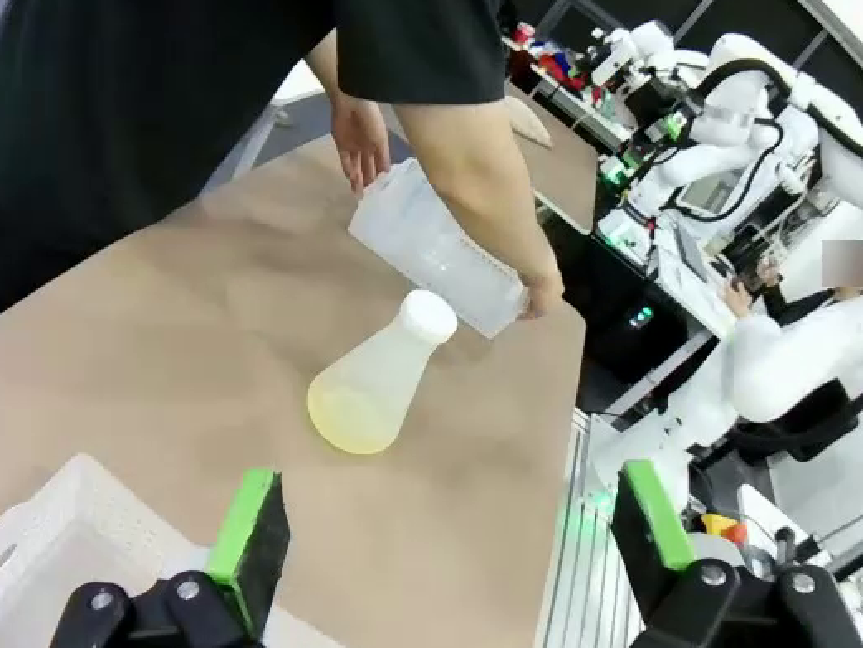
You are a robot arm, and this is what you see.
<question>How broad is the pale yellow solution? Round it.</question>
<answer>Around 9 centimetres, I'd say.</answer>
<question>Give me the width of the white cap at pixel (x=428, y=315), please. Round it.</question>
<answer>About 5 centimetres, judging by the image.</answer>
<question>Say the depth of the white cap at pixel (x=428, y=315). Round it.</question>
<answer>The white cap at pixel (x=428, y=315) sits about 52 centimetres away.</answer>
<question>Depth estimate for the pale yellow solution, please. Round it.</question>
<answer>It's roughly 57 centimetres from the lens.</answer>
